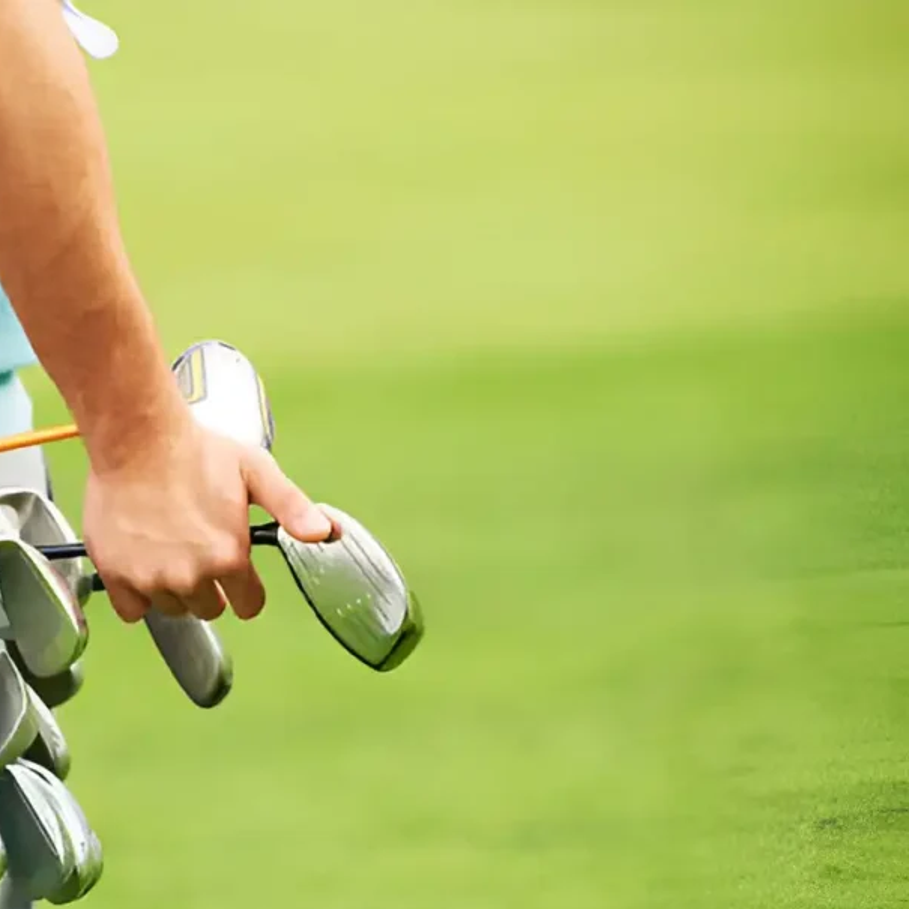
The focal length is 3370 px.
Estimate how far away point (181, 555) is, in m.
1.79
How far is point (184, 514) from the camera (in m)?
1.79
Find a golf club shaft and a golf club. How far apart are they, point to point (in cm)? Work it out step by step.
Golf club shaft: pixel (47, 552), depth ~ 188.3 cm
Golf club: pixel (341, 588), depth ~ 183.3 cm
Gap across the image ~ 16.3 cm
Depth gap = 188.3 - 183.3 = 5.0 cm
Distance = sqrt(gap across the image**2 + depth gap**2) = sqrt(16.3**2 + 5.0**2) = 17.0 cm
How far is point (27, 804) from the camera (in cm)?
188.1
